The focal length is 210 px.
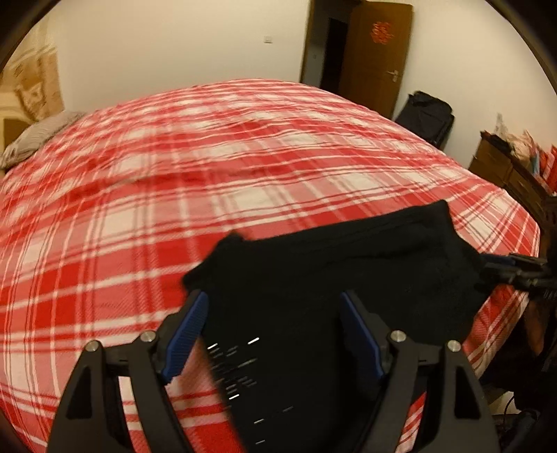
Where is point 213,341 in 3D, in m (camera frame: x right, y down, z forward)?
(-0.034, 0.061, 0.113)

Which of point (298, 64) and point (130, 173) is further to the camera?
point (298, 64)

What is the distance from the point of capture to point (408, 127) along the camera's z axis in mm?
1606

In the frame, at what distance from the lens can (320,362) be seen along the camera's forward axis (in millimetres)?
105

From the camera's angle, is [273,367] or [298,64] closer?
[273,367]

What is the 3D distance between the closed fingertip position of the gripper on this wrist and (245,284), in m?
0.02

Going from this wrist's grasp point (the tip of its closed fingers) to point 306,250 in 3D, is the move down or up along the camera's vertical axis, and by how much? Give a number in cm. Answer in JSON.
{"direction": "up", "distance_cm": 2.5}

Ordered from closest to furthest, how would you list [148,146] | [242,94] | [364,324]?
1. [364,324]
2. [148,146]
3. [242,94]

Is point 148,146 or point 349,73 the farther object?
point 349,73

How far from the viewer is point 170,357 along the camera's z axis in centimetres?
6.3

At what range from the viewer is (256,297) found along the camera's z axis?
0.13m

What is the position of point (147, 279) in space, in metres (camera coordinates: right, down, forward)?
(-0.103, 0.035, 0.153)

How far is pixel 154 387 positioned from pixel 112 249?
177 millimetres

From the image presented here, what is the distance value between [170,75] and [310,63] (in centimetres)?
285.4

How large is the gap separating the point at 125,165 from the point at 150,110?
454 millimetres

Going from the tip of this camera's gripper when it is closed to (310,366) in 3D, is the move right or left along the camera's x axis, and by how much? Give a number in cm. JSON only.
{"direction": "right", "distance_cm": 2.2}

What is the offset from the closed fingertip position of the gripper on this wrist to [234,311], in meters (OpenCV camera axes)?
(-0.023, 0.011, -0.003)

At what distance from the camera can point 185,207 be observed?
8.71 inches

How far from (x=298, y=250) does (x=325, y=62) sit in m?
4.50

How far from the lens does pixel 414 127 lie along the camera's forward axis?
1.55 meters

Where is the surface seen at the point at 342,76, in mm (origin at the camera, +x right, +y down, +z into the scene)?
(972, -2198, 2182)

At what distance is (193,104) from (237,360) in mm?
748

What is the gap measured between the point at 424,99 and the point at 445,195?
7.024 ft

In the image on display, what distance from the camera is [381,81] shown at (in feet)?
5.63

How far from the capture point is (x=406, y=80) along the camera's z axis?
1.52 meters

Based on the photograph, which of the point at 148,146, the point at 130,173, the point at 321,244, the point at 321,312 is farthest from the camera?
the point at 148,146

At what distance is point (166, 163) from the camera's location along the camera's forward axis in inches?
11.36
